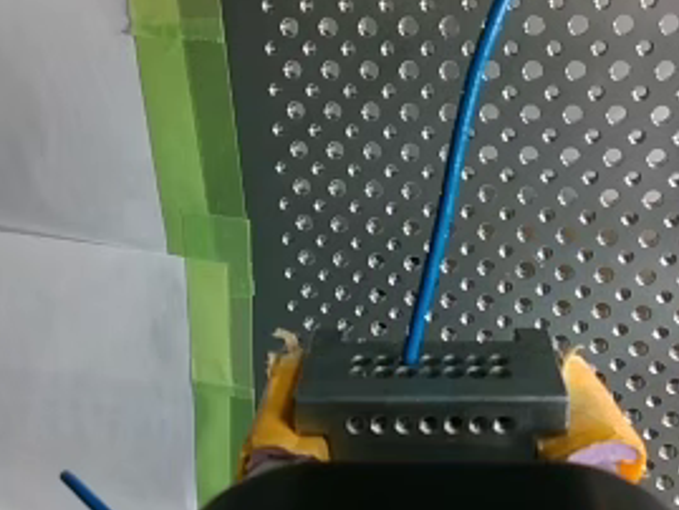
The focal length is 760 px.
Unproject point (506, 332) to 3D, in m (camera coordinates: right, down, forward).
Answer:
(0.090, 0.042, 0.405)

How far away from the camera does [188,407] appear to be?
487mm

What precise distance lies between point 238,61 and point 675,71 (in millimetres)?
214

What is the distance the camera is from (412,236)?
40.2cm

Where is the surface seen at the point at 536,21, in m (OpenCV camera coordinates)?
(0.091, -0.108, 0.348)

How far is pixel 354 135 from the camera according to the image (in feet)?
1.29

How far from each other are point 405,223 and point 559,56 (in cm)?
11.4

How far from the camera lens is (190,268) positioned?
45.0 centimetres

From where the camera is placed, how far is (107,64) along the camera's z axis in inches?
16.65

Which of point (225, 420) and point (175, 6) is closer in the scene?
point (175, 6)

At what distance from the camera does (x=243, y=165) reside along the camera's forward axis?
418 mm

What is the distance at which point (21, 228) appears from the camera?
48.1cm

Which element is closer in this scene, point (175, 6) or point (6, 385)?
point (175, 6)

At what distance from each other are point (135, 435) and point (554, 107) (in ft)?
1.11

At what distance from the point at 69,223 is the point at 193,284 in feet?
0.27

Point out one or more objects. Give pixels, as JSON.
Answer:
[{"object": "cable", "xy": [448, 183]}, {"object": "grey connector block", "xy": [430, 395]}]

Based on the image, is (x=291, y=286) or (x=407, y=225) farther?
(x=291, y=286)

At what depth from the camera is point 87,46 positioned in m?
0.42
